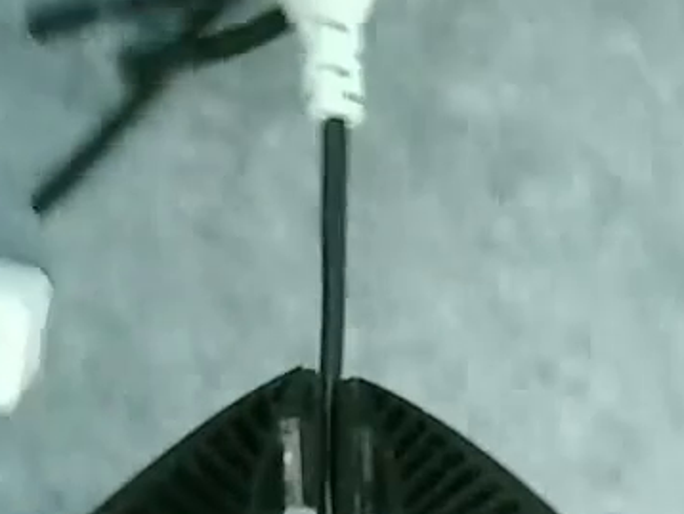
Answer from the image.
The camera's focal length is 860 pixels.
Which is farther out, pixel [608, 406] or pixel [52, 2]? pixel [608, 406]
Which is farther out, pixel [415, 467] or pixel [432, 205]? pixel [432, 205]
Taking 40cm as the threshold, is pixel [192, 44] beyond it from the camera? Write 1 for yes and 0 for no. 0
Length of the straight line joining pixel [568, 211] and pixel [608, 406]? 5.5cm
